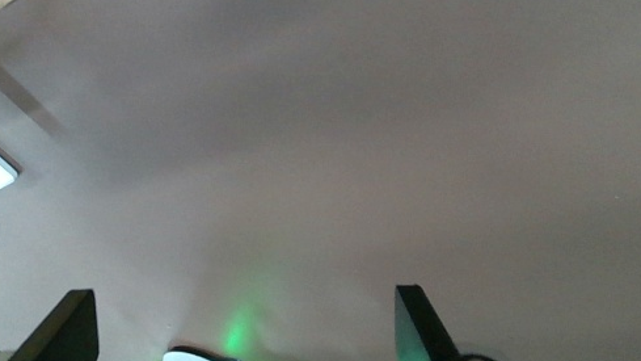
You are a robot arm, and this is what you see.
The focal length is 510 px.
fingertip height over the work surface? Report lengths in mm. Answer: Roughly 275 mm.
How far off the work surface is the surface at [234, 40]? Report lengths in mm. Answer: Roughly 0 mm.
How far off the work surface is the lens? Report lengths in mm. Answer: Roughly 355 mm.
